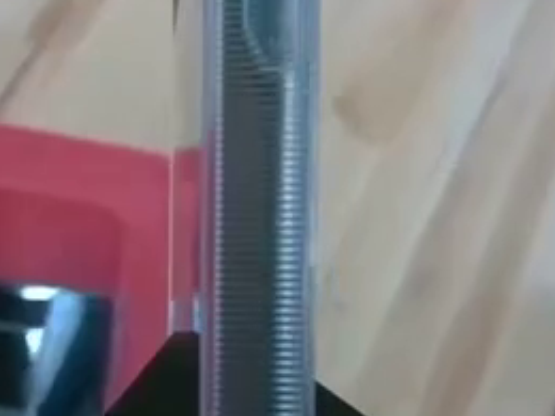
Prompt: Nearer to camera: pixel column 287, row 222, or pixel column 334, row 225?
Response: Pixel column 287, row 222.

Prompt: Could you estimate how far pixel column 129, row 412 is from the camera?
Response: Roughly 7.4 cm from the viewpoint.

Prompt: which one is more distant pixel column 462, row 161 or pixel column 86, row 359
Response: Pixel column 462, row 161.

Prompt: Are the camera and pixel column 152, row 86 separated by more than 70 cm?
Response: No.

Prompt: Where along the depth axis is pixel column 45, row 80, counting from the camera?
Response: It's roughly 32.1 cm from the lens.

